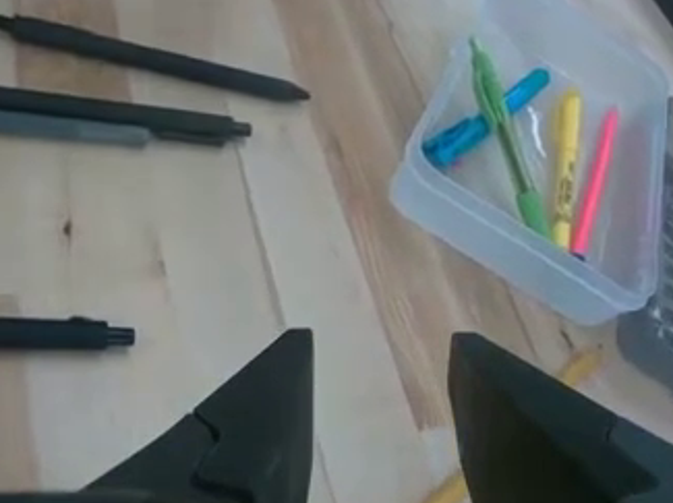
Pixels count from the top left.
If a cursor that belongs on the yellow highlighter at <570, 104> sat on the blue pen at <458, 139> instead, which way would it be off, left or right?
Left
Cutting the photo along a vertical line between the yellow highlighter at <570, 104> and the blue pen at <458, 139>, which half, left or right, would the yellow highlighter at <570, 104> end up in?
Right
